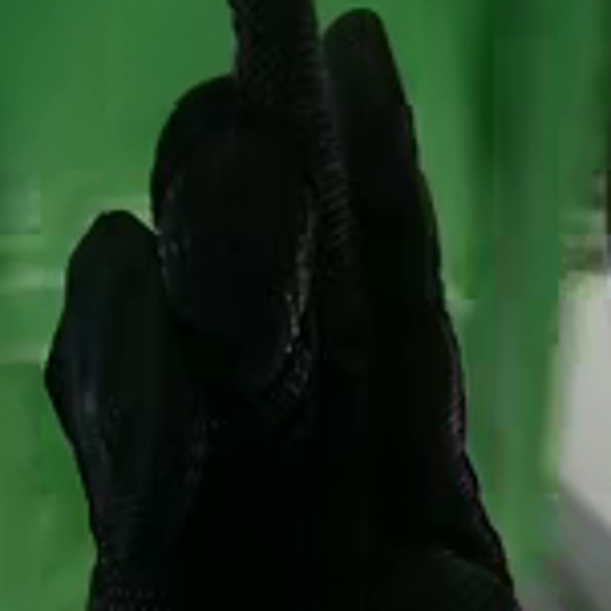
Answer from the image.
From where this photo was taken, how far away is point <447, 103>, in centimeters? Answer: Close to 125.4 centimeters.
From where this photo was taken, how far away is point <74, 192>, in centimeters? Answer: Close to 109.2 centimeters.
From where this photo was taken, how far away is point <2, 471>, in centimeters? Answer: Close to 115.0 centimeters.
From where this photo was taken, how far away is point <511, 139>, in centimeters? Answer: Close to 125.6 centimeters.
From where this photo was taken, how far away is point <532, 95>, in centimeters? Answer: Close to 123.6 centimeters.
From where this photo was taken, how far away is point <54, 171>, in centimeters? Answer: Close to 107.6 centimeters.
